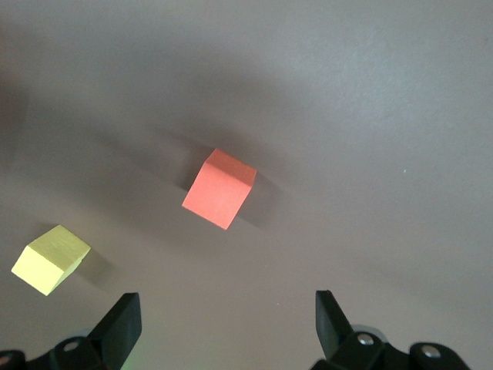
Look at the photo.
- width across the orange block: 0.056 m
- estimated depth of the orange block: 0.324 m
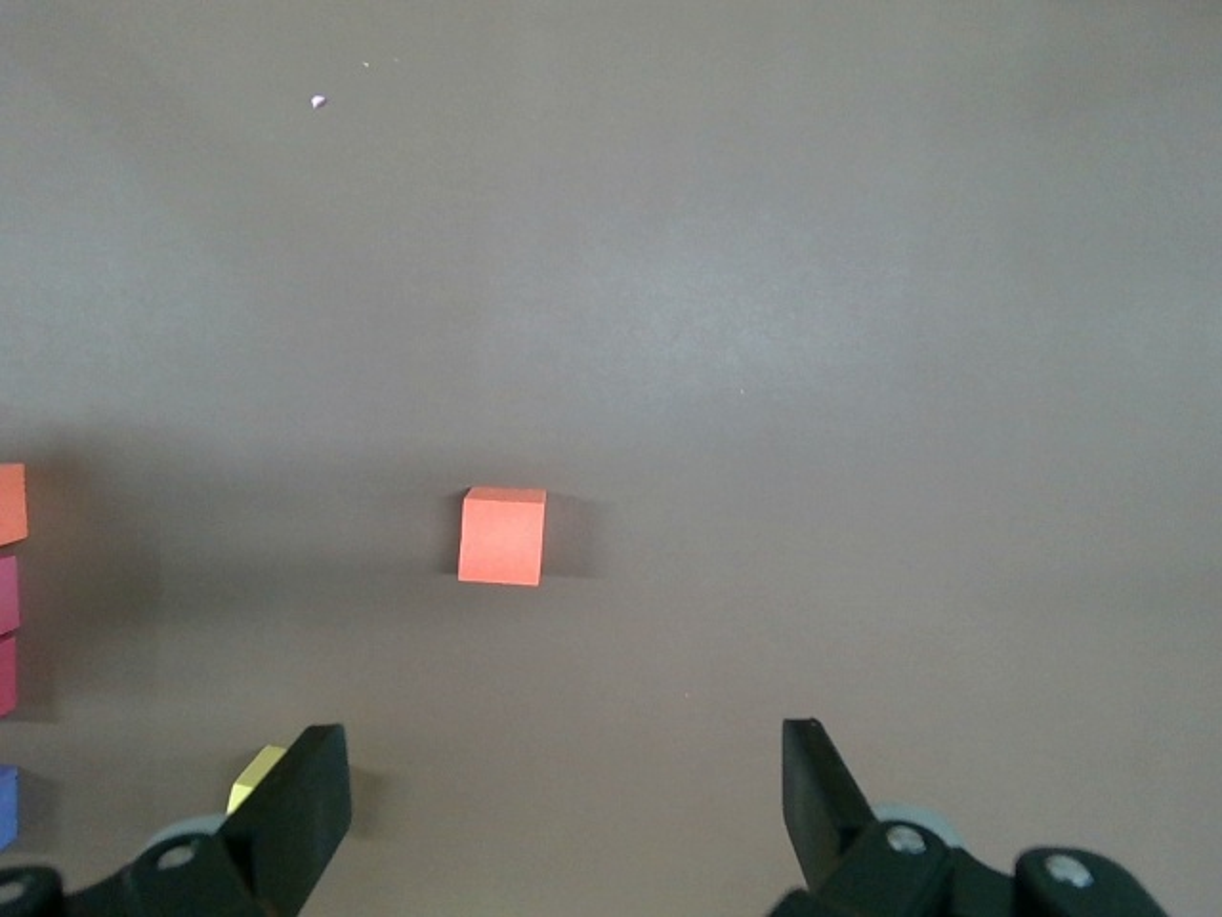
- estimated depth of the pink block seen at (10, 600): 0.577 m
